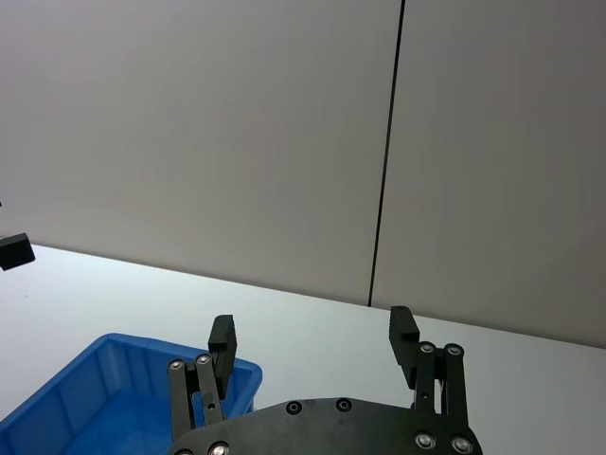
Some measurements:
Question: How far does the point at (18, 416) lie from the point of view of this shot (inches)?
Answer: 11.8

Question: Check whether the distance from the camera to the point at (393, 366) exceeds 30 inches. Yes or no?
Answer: no

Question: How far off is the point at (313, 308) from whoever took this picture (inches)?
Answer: 22.0

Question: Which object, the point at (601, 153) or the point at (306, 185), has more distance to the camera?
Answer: point at (306, 185)

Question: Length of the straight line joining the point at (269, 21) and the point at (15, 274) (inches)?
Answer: 23.0

